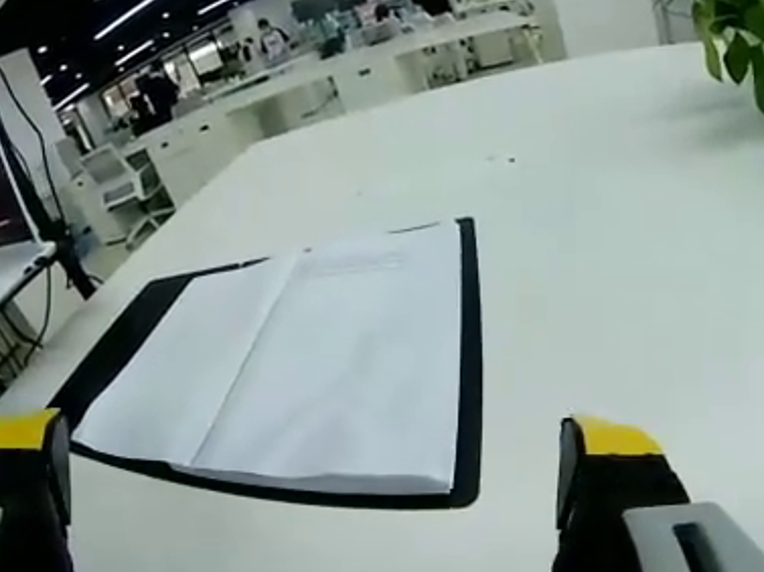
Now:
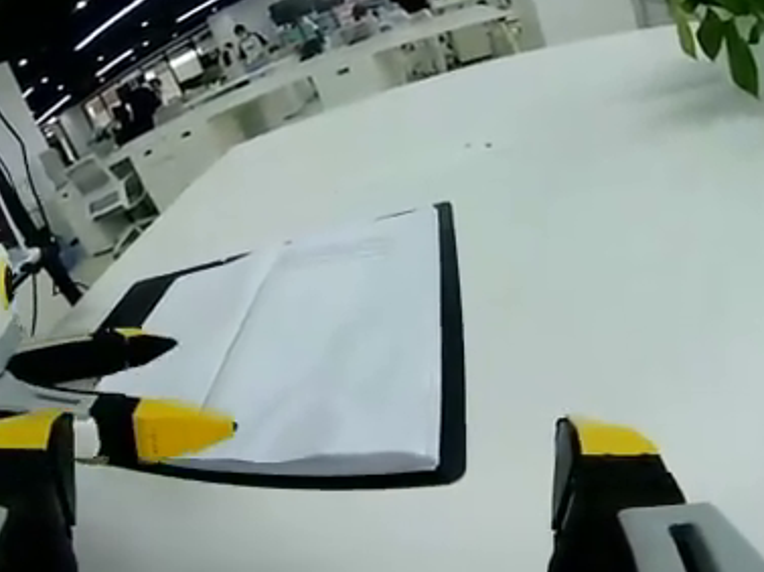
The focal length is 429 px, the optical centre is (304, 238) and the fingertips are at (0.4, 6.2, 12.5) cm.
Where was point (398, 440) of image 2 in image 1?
[413, 463]
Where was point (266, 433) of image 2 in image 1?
[281, 447]
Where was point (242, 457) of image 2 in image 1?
[255, 470]
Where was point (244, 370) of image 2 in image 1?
[260, 380]
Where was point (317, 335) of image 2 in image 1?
[335, 349]
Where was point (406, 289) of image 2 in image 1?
[426, 305]
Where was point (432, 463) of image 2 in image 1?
[446, 486]
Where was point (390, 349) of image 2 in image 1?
[409, 367]
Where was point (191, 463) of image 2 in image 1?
[203, 472]
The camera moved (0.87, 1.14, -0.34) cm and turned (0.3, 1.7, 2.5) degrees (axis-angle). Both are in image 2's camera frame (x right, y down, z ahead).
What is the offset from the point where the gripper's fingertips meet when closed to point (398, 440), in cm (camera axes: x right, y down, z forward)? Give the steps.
Same point in image 1: (413, 463)
Lens distortion: too large to triangulate
Estimated depth ≈ 22.3 cm
Right of the camera ≈ 5.4 cm
Down from the camera ≈ 11.7 cm
From the fingertips = (right, down, depth) - fingertips = (5.4, 11.7, 22.3) - (0.4, 6.2, 12.5) = (5.0, 5.5, 9.8) cm
Between the fingers? no
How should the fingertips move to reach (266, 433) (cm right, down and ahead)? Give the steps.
Same point in image 1: (281, 447)
Lens distortion: too large to triangulate
Estimated depth ≈ 27.0 cm
Right of the camera ≈ -2.6 cm
Down from the camera ≈ 13.3 cm
From the fingertips = (right, down, depth) - fingertips = (-2.6, 13.3, 27.0) - (0.4, 6.2, 12.5) = (-3.0, 7.1, 14.5) cm
Between the fingers? no
